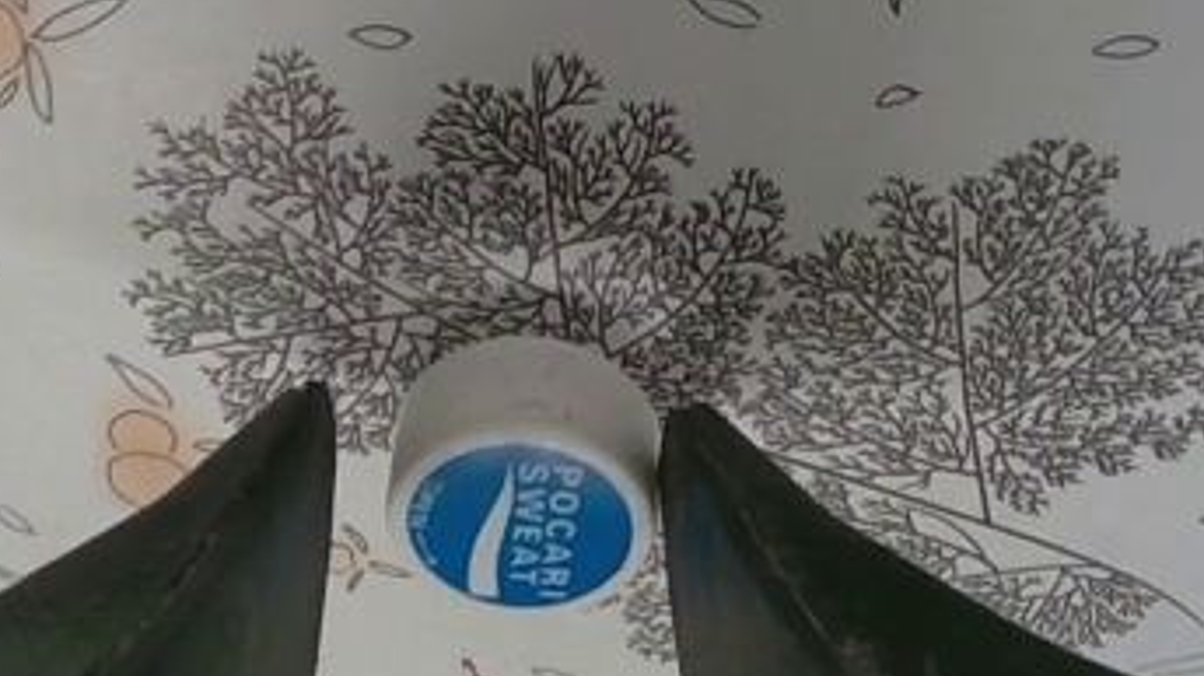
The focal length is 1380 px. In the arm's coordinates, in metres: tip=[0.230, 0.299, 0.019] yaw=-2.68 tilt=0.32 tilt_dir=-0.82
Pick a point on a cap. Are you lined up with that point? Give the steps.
Cap: at (523, 474)
Spot straight below the gripper: (494, 423)
Error right in the image ≈ 0.004 m
Error up in the image ≈ 0.001 m
Image right, in the arm's axes = (cos(yaw), sin(yaw)) = (cos(-2.68), sin(-2.68)) = (-0.895, -0.445)
Image up, in the arm's axes = (-sin(yaw), cos(yaw)) = (0.445, -0.895)
Move = error right × image right + error up × image up = 0.004 × (-0.895, -0.445) + 0.001 × (0.445, -0.895) = (-0.003, -0.003) m
Target = tip + move = (0.230, 0.299) + (-0.003, -0.003) = (0.227, 0.296) m
Distance to move = √((-0.003)² + (-0.003)²) = 0.004 m
Lined up (within 0.02 m)? 0.004 < 0.02, so yes
